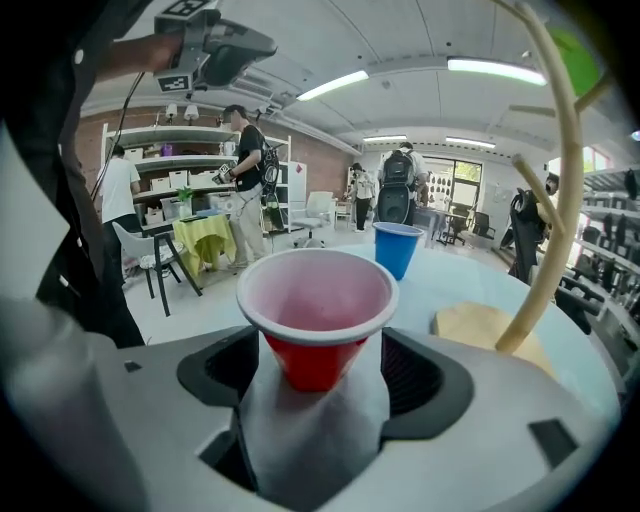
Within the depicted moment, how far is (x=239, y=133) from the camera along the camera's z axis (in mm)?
1847

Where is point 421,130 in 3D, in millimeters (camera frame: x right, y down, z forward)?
(2708, -3244, 2867)

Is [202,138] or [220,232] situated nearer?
[220,232]

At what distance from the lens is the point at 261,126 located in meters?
2.673

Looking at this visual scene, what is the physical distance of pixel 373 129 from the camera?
3.191 meters

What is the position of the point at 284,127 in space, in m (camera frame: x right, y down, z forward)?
(-0.838, -3.114, 3.059)

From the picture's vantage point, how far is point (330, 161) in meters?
4.561

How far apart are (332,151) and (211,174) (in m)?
4.040

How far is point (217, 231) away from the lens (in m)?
1.174

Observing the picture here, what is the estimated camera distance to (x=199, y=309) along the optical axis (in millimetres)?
1009

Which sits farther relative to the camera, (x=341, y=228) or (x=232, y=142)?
(x=341, y=228)

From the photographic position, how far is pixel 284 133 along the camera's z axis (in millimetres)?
3119

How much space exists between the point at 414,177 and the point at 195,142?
3270 mm

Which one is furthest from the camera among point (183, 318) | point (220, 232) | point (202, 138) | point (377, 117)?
point (377, 117)

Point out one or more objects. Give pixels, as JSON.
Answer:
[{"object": "red cup", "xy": [315, 345]}]

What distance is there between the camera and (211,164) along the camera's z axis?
2.001 m

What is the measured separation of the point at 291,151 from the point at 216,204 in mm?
2556

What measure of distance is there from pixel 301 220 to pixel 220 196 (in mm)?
1286
